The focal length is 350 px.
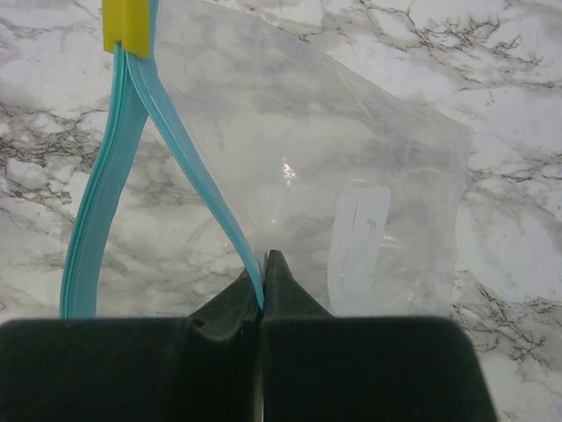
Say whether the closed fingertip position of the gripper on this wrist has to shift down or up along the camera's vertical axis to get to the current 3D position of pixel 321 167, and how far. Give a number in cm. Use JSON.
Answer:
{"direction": "up", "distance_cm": 6.2}

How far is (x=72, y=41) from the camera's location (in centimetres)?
32.7

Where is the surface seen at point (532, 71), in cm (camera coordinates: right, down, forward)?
(25.3, -14.3, 34.5)

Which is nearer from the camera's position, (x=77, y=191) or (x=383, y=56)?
(x=77, y=191)

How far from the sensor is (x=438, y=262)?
0.314 metres

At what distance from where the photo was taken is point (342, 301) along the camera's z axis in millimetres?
306

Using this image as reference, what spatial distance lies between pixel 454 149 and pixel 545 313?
17.2 centimetres

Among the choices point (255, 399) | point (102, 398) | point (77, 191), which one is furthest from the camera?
point (77, 191)

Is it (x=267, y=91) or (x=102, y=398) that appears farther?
(x=267, y=91)

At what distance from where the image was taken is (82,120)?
317 mm

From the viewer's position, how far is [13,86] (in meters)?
0.318

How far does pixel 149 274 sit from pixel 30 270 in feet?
0.340

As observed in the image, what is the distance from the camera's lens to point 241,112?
325 mm

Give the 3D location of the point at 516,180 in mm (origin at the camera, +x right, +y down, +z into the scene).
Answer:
(225, -31, 329)

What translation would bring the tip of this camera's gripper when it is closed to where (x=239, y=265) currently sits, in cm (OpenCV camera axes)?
(-3.3, 2.7, 15.7)

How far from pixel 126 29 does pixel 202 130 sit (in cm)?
24.3

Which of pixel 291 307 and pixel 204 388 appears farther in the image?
pixel 291 307

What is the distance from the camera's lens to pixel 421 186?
323 mm

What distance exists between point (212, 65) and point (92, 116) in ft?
0.400

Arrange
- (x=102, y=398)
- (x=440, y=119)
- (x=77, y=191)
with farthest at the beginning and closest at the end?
(x=440, y=119) → (x=77, y=191) → (x=102, y=398)

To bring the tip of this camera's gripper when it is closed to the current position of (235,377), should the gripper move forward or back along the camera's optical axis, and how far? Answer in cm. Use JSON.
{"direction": "back", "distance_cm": 9.5}

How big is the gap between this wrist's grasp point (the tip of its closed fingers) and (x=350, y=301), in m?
0.180

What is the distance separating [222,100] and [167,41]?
0.266 feet

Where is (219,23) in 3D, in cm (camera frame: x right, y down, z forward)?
(-6.3, -18.6, 33.6)

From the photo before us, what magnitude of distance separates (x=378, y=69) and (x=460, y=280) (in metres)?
0.215

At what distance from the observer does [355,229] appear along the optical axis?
12.40 inches

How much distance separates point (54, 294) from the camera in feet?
0.969
